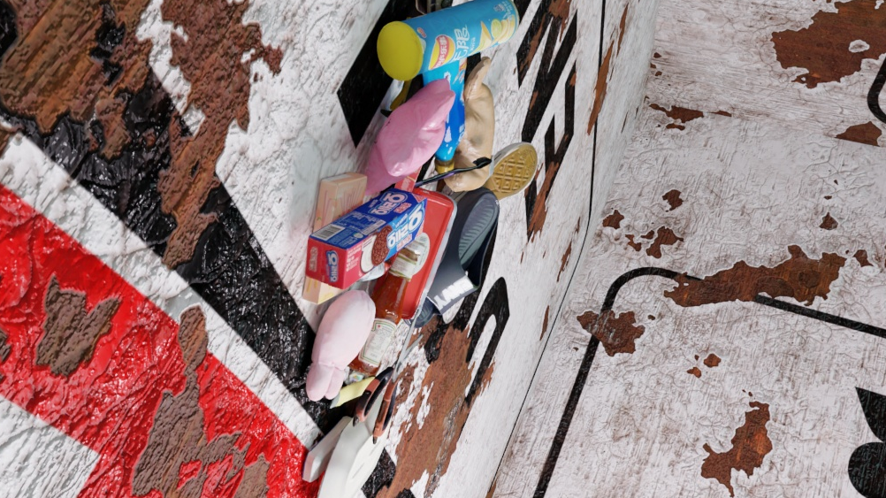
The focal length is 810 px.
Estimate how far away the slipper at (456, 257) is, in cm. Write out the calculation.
Opposite edges: (487, 188), (442, 315)
True span across the line of sight ~ 22.4 cm
Apparent span = sqrt((487 - 442)**2 + (315 - 188)**2) = 135 px
Depth = focal length * true span / apparent span = 810 * 22.4 / 135 = 134.4 cm
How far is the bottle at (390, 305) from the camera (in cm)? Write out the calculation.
Opposite edges: (419, 234), (360, 373)
True span across the line of sight ~ 21.9 cm
Apparent span = sqrt((419 - 360)**2 + (373 - 234)**2) = 151 px
Depth = focal length * true span / apparent span = 810 * 21.9 / 151 = 117.5 cm
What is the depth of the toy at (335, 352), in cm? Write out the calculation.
Opposite edges: (361, 290), (313, 401)
True span across the line of sight ~ 16.3 cm
Apparent span = sqrt((361 - 313)**2 + (401 - 290)**2) = 121 px
Depth = focal length * true span / apparent span = 810 * 16.3 / 121 = 109.1 cm
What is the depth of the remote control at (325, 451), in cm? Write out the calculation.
Opposite edges: (344, 416), (306, 481)
True span across the line of sight ~ 11.4 cm
Apparent span = sqrt((344 - 306)**2 + (481 - 416)**2) = 75 px
Depth = focal length * true span / apparent span = 810 * 11.4 / 75 = 123.1 cm
